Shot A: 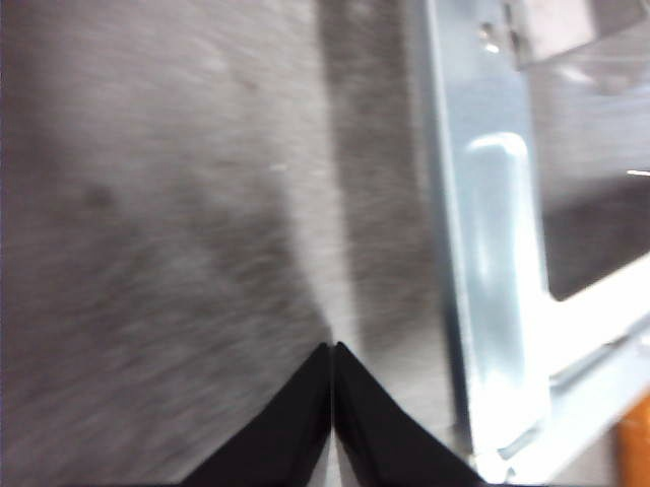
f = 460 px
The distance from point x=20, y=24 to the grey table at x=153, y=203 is 4.1 cm.
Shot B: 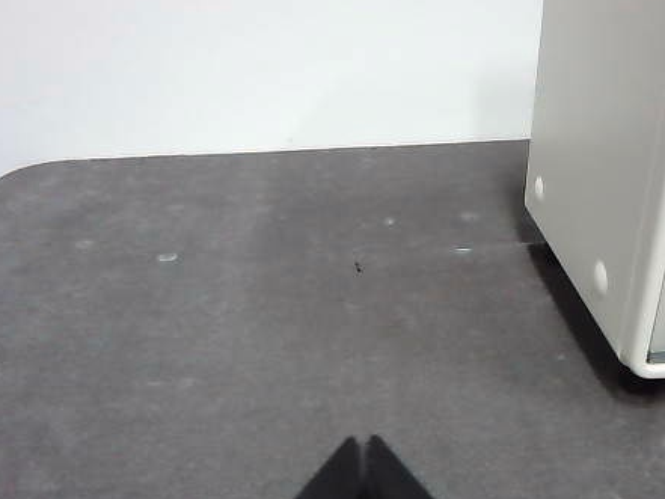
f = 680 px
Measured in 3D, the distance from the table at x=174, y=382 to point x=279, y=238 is 19.0 cm.
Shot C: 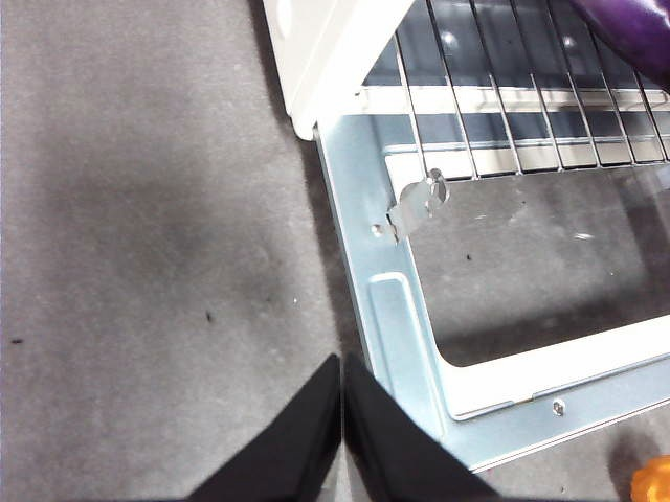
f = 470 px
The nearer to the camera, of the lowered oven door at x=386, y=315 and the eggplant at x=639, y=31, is the lowered oven door.
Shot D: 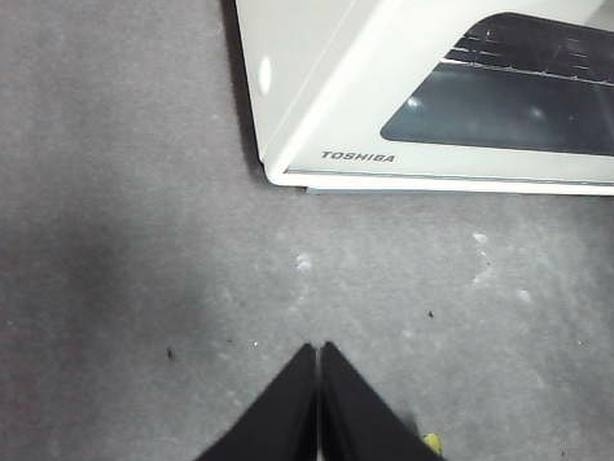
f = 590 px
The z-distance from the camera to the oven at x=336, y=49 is 22.1 cm.
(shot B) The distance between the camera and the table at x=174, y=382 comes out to 37.6 cm.
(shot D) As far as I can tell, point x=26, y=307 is 26.0 cm from the camera.
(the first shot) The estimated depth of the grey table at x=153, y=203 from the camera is 10.1 cm.
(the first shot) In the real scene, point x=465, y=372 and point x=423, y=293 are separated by 4.8 cm, point to point.
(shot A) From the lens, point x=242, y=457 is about 7.3 cm away.
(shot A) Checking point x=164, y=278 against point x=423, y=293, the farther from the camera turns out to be point x=423, y=293.
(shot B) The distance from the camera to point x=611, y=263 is 32.6 cm.
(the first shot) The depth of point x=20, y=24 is 8.7 cm.
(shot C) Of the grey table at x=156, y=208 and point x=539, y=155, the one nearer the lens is the grey table at x=156, y=208.
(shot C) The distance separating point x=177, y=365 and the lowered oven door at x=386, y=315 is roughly 9.3 cm.
